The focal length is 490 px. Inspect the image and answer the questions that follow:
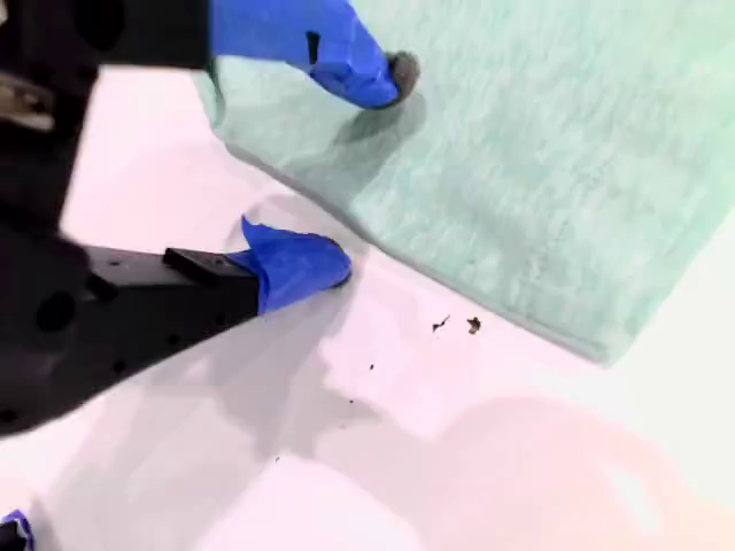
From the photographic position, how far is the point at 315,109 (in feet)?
0.52

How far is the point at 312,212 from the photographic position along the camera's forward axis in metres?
0.15

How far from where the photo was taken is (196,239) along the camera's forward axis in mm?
161

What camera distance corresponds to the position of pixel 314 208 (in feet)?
0.50

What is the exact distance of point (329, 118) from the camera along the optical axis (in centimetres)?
15.6
